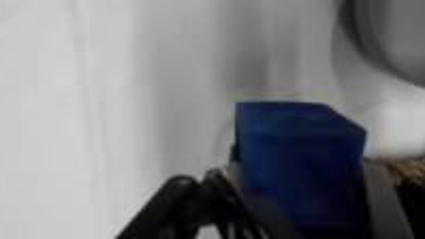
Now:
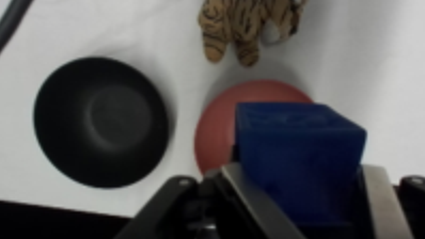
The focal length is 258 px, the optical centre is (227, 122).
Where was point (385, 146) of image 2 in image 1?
out of view
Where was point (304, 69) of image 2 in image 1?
out of view
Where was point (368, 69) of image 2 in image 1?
out of view
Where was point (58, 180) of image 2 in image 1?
out of view
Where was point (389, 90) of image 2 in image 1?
out of view
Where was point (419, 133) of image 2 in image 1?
out of view
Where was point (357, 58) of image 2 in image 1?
out of view
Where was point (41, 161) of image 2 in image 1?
out of view
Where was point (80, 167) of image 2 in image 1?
out of view
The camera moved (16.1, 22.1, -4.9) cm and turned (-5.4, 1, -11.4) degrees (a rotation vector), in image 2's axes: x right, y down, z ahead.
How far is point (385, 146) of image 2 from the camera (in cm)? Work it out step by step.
Match in image 1: out of view, so can't triangulate
Estimated depth ≈ 40.0 cm
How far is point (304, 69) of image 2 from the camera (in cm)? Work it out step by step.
Match in image 1: out of view, so can't triangulate
Estimated depth ≈ 37.5 cm
